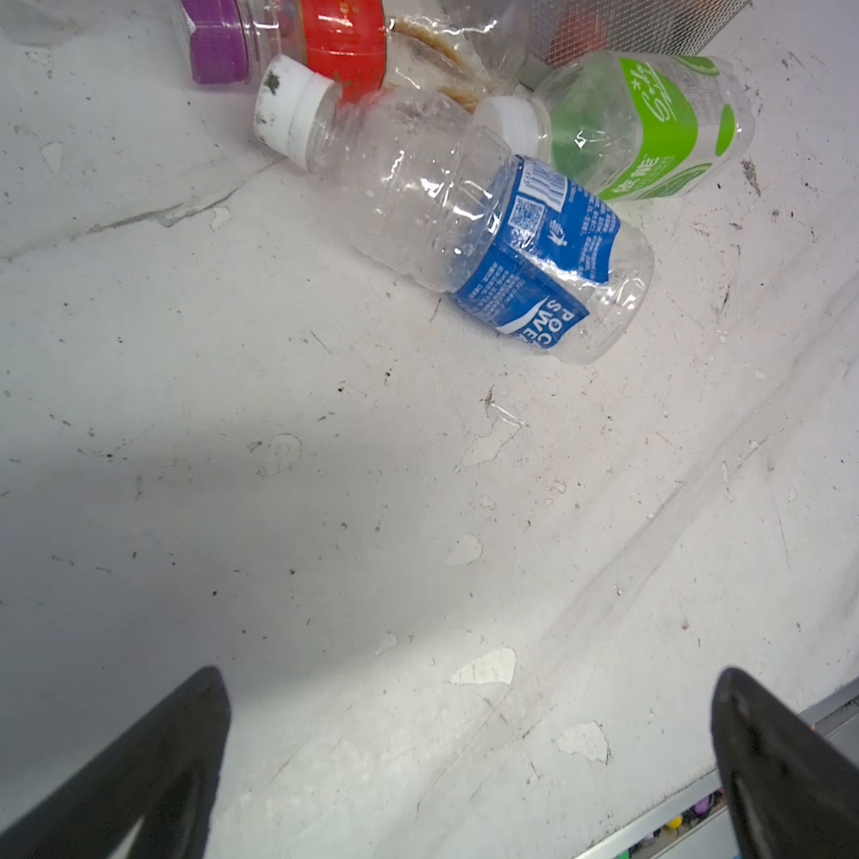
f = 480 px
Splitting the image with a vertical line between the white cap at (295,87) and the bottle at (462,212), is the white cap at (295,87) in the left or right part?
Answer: left
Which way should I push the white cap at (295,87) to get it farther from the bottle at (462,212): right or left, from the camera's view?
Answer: left
